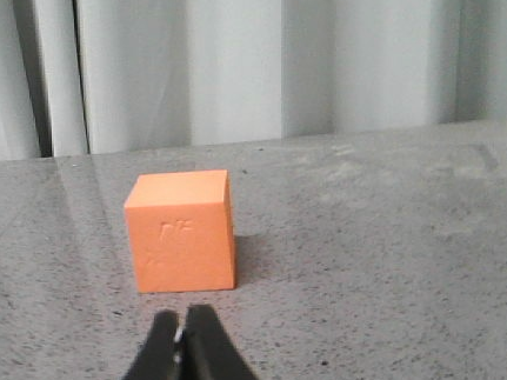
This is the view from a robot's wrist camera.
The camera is 0.181 meters above the work surface.
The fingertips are 0.111 meters off the work surface.
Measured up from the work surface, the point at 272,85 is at 0.062 meters.
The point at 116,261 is 0.000 meters above the work surface.
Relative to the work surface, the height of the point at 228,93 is 0.056 meters.
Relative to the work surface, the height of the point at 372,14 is 0.125 meters.
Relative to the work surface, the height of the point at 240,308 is 0.000 meters.
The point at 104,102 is 0.061 meters above the work surface.
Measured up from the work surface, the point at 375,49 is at 0.087 meters.
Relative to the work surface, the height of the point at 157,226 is 0.046 meters.
